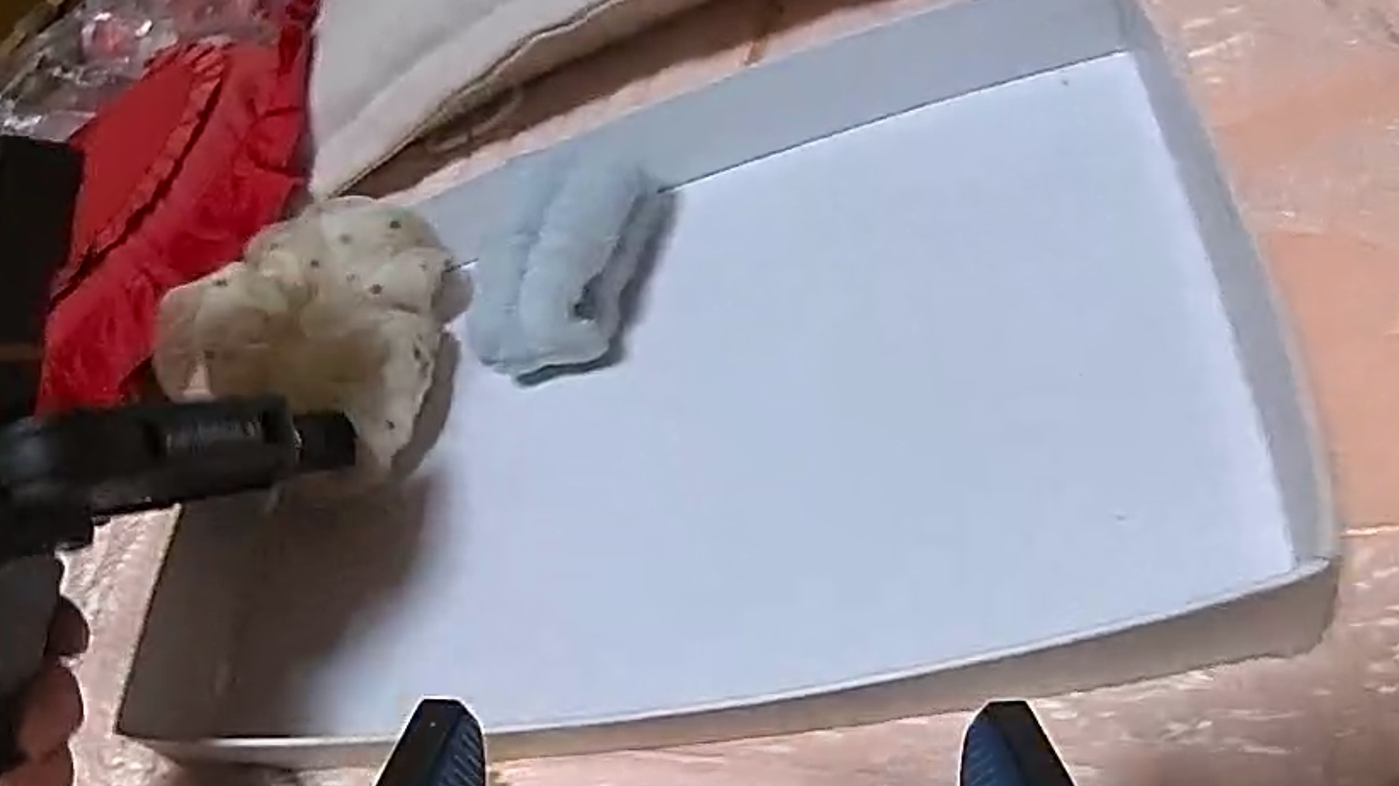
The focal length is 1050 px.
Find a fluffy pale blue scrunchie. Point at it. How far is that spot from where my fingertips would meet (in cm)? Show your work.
Where the fingertips would meet: at (714, 748), depth ≈ 12.9 cm
Fluffy pale blue scrunchie: at (559, 269), depth ≈ 31.0 cm
Forward = object depth - fingertip depth = 31.0 - 12.9 = 18.1 cm
Right of the fingertips ≈ -4.5 cm
Down from the fingertips ≈ -9.3 cm
Straight-line distance = √(forward² + right² + down²) = √(18.1² + (-4.5)² + (-9.3)²) = 20.8 cm
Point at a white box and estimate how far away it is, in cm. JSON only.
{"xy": [947, 414], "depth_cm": 25.3}
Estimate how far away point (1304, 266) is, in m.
0.22
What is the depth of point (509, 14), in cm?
39.1
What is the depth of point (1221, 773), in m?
0.18
